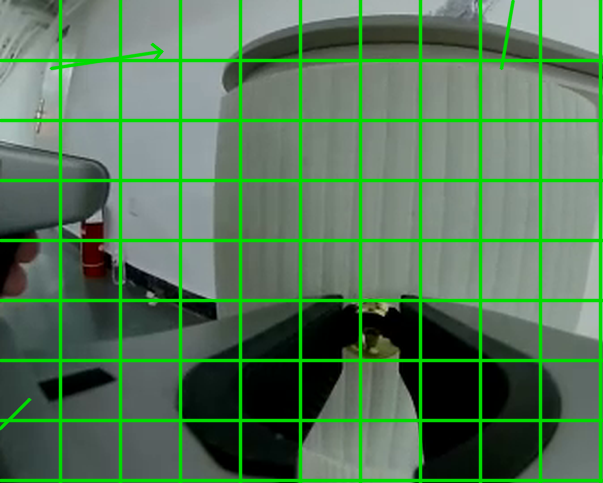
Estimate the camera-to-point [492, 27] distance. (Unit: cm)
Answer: Approx. 10.9 cm.
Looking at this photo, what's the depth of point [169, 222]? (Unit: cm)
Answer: Approx. 122.8 cm.
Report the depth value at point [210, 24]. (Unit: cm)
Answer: Approx. 95.9 cm.
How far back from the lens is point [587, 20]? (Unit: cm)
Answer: Approx. 32.4 cm.
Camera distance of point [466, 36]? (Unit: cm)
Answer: Approx. 12.1 cm.
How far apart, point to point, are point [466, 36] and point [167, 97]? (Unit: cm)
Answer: Approx. 135.8 cm.
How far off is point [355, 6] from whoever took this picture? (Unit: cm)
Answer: Approx. 66.1 cm.
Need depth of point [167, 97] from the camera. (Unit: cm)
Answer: Approx. 113.3 cm.
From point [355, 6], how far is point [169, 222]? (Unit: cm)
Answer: Approx. 116.1 cm.
